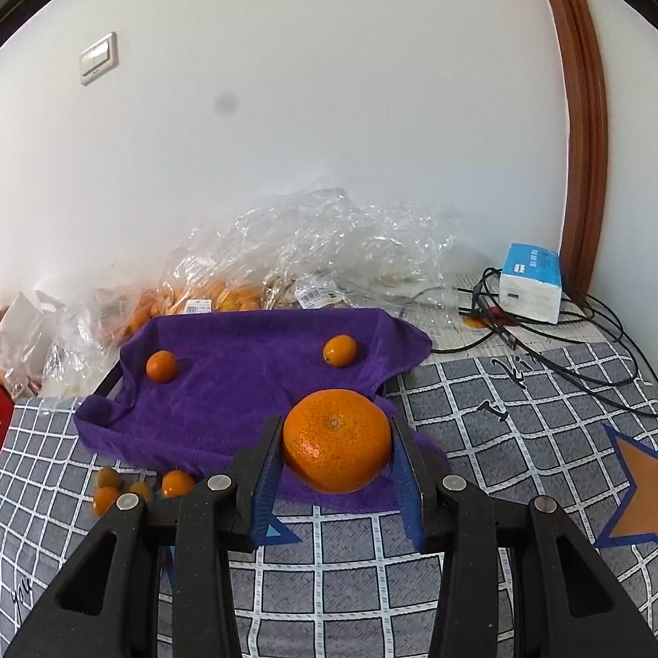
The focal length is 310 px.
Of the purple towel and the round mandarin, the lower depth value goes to the round mandarin.
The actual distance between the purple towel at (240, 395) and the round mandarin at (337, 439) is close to 230mm.
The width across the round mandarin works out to 38mm.
